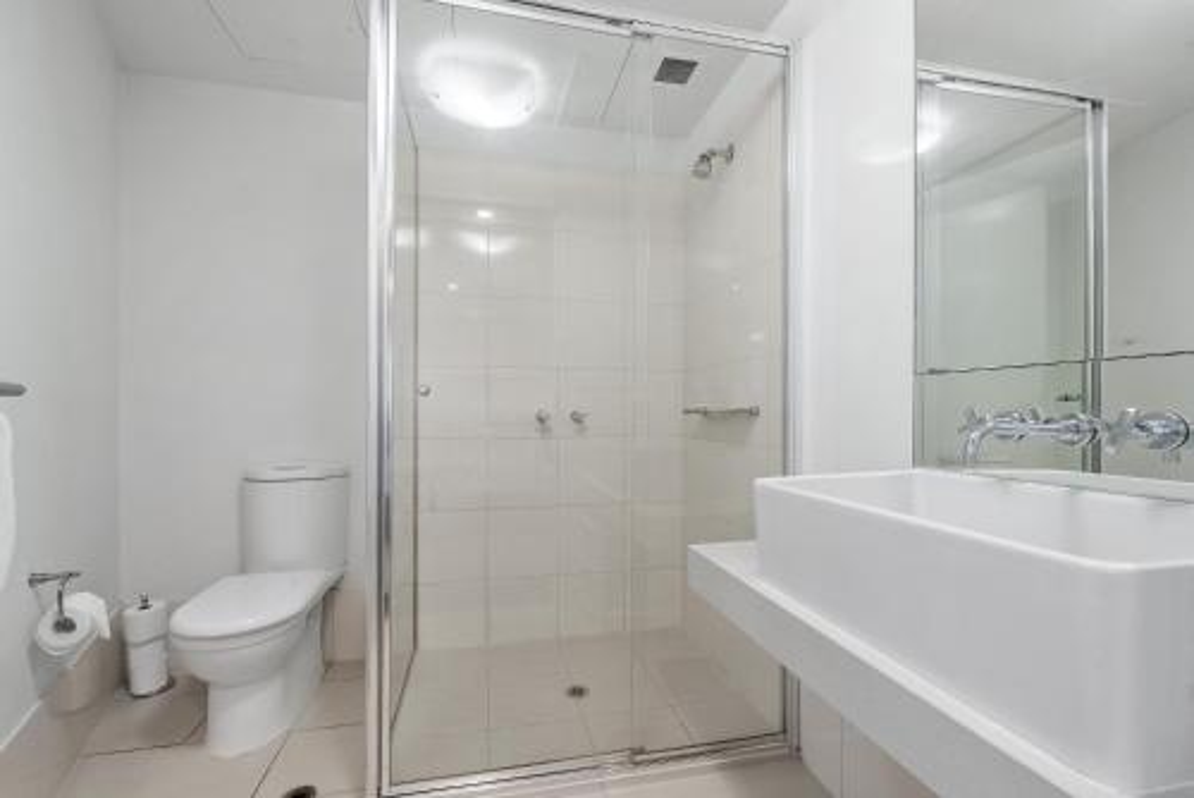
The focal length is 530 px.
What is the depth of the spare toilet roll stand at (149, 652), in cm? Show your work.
Opposite edges: (144, 594), (147, 697)
True size ≈ 33.9 cm
Apparent size = √((147 - 144)² + (697 - 594)²) = 103 px
Depth = focal length · true size / apparent size = 530 · 33.9 / 103 = 174.4 cm
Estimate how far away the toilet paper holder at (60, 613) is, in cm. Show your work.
Opposite edges: (58, 571), (58, 633)
True size ≈ 15.2 cm
Apparent size = 633 - 571 = 62 px
Depth = focal length · true size / apparent size = 530 · 15.2 / 62 = 129.9 cm
